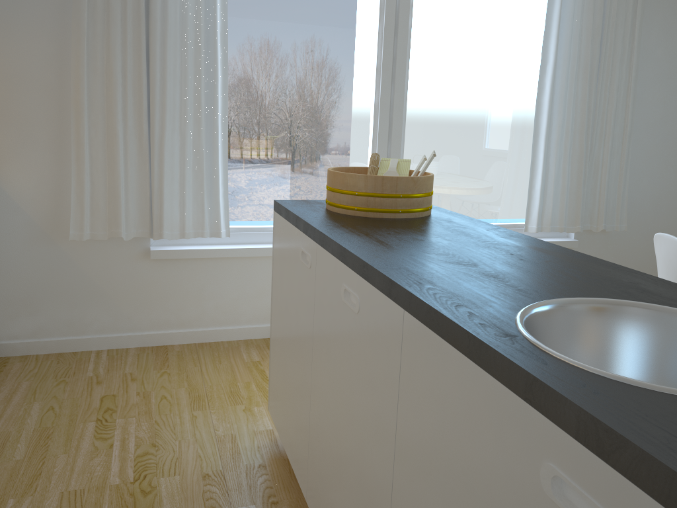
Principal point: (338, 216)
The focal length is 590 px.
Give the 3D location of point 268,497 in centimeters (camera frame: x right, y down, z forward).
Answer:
(-23, 94, 196)

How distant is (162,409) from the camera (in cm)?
251

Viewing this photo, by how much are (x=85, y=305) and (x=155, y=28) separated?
146 cm

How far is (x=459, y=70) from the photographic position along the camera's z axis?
359 centimetres

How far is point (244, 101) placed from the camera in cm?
322

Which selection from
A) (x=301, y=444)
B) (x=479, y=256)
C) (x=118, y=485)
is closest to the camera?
(x=479, y=256)

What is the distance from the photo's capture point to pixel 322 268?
161 centimetres

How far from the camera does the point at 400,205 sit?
1.91 metres

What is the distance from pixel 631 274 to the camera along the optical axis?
129cm

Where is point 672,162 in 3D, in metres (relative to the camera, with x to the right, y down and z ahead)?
(2.35, -0.38, 4.11)

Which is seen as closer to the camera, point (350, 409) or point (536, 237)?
point (350, 409)

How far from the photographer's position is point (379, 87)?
3.43m

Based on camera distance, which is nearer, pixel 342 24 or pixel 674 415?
pixel 674 415

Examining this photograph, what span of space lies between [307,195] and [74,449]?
1.78 meters

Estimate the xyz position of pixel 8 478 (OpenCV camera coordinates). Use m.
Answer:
(-1.12, 0.89, 2.00)

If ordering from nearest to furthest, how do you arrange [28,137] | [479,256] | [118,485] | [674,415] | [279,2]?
[674,415], [479,256], [118,485], [28,137], [279,2]

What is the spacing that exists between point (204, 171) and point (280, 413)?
1384mm

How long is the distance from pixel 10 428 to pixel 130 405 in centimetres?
46

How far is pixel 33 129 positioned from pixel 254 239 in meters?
1.24

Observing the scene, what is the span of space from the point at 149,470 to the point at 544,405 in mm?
1779

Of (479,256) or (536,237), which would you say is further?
(536,237)

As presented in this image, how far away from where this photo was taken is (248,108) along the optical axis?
3.23 metres

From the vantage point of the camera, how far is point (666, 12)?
3.88 m
